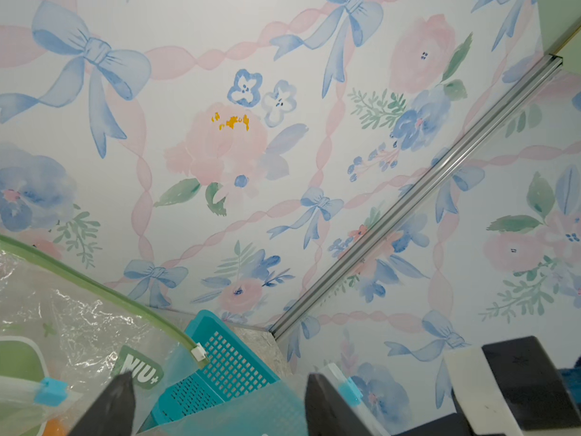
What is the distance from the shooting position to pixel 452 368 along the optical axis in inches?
8.21

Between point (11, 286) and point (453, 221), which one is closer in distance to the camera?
point (11, 286)

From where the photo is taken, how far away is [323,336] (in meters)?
0.964

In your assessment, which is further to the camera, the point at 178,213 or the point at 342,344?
the point at 342,344

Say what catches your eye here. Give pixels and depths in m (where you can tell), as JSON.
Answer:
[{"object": "green zipper", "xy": [68, 271], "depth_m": 0.223}, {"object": "slider", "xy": [349, 392]}]

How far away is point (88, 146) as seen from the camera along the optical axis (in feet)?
1.336

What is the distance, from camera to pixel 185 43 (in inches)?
16.01

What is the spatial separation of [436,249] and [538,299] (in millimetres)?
198

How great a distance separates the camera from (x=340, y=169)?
2.453 ft

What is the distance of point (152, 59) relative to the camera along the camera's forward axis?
393mm

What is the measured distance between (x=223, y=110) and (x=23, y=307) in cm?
38.6

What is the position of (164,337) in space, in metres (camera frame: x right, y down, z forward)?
(-0.125, 0.111, 0.297)

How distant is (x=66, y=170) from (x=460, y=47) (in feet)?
2.538

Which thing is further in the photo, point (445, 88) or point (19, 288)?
point (445, 88)

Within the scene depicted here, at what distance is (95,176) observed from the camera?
0.437 meters

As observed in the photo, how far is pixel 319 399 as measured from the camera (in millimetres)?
87

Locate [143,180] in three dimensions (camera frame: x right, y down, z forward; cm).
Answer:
(-24.6, -5.8, 49.1)

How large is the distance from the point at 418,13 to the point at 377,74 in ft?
0.351
